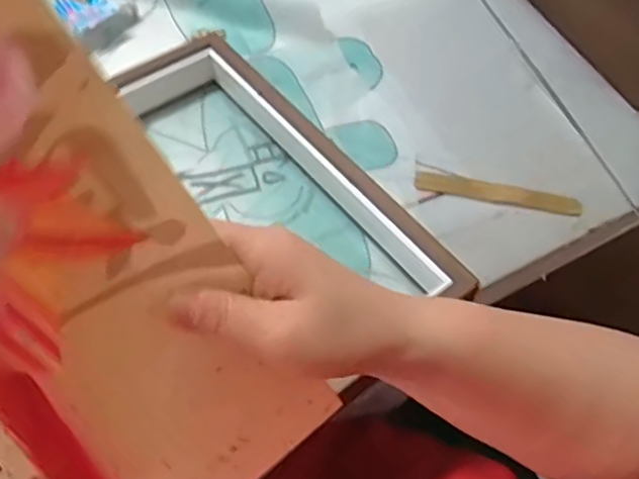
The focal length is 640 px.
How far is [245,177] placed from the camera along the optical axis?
0.57 meters

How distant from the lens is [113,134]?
239 mm

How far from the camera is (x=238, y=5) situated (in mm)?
667

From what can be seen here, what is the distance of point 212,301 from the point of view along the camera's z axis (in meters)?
0.28

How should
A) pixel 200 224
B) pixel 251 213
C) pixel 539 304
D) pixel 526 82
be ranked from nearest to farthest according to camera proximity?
pixel 200 224 < pixel 251 213 < pixel 526 82 < pixel 539 304

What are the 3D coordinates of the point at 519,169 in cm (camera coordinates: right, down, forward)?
(19.7, -6.9, 62.3)

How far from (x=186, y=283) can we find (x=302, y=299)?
0.05 m

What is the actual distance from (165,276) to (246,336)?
0.04m

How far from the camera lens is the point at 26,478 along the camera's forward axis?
0.29 meters

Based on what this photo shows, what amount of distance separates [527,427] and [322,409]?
0.11 m

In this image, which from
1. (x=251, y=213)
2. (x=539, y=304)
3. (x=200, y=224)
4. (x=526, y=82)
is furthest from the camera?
(x=539, y=304)

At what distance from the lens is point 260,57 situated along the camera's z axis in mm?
672

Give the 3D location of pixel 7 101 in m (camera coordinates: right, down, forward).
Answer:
(-0.103, -0.046, 0.215)

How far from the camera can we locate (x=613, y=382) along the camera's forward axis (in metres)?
0.36

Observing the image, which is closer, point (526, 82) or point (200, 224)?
point (200, 224)

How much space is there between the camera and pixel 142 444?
306 mm

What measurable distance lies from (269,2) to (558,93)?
30.9cm

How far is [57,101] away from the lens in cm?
22.7

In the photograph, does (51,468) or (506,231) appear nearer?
(51,468)

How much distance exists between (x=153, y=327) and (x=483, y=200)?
355 mm

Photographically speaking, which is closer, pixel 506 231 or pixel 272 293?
pixel 272 293

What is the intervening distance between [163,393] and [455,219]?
1.078ft

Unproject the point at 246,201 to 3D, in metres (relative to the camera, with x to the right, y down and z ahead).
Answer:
(-0.063, -0.033, 0.552)
